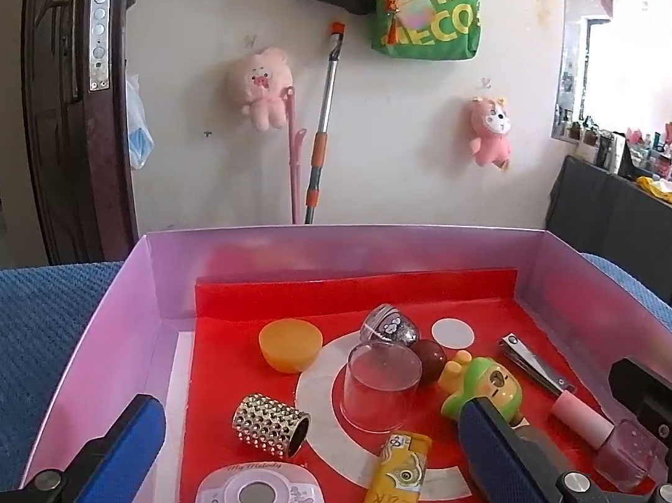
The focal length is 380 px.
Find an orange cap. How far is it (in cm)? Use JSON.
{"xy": [289, 345], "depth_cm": 22.1}
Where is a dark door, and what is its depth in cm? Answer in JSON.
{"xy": [77, 85], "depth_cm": 41.3}
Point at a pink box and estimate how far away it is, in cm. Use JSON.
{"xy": [108, 345], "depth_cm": 16.0}
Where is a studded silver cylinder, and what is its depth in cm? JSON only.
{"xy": [269, 429], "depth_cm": 16.4}
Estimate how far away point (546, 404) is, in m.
0.199
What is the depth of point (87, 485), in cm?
6.4
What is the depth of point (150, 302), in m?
0.236
